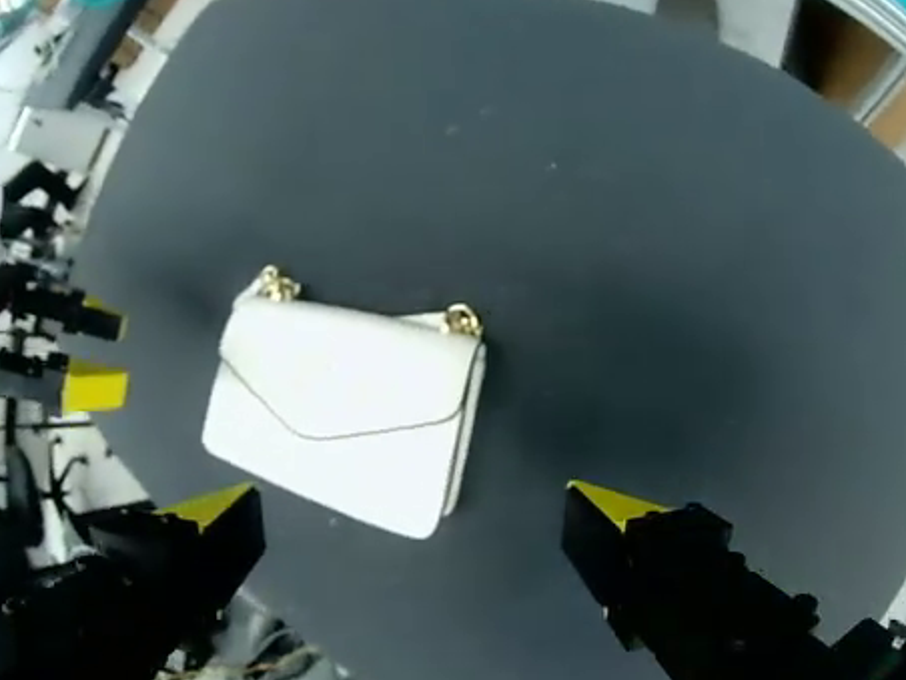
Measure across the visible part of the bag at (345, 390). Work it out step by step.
True size ≈ 13.7 cm
Edge pixels: (322, 505), (361, 312)
Apparent size = √((361 − 322)² + (505 − 312)²) = 197 px
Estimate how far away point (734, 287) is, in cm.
24.2
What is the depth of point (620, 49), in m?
0.281
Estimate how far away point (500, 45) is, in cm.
32.0
